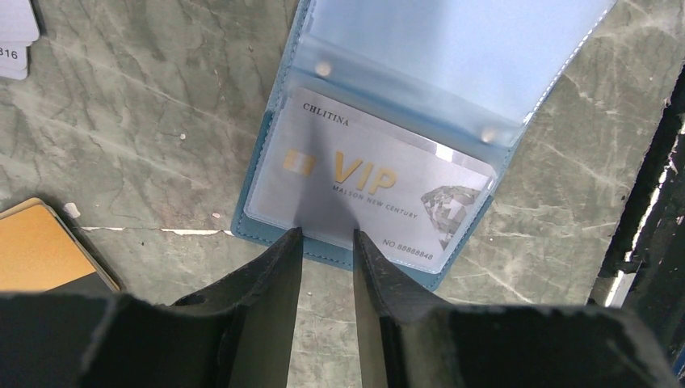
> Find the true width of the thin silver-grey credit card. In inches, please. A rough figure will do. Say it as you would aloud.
two inches
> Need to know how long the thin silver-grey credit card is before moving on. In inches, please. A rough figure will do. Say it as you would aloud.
four inches
